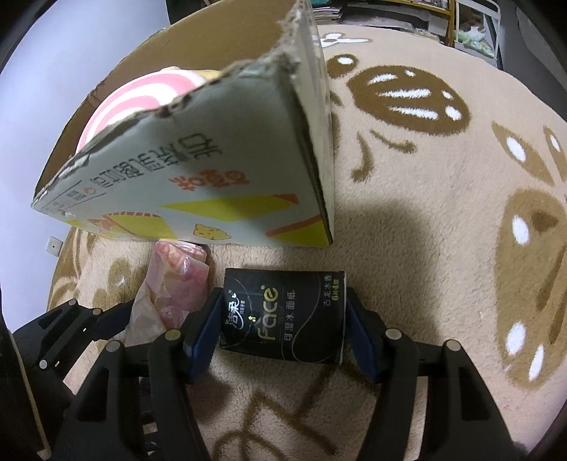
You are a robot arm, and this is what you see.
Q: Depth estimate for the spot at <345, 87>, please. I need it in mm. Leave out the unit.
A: 162
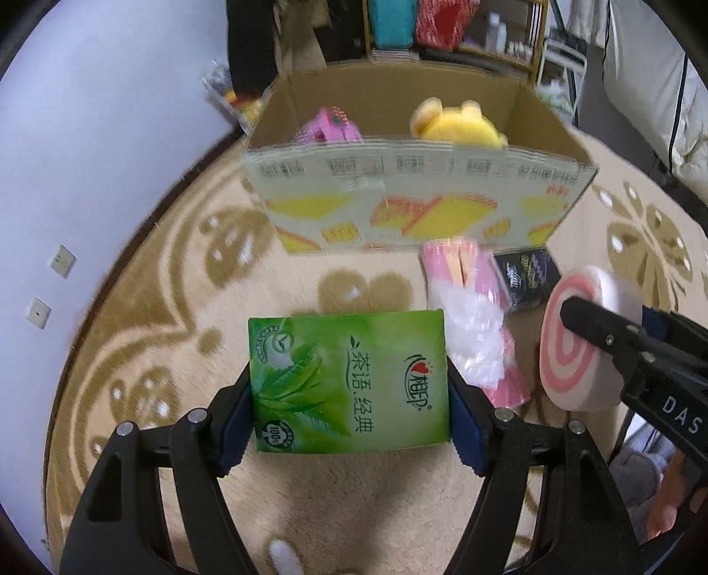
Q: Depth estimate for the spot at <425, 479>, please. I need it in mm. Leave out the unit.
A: 142
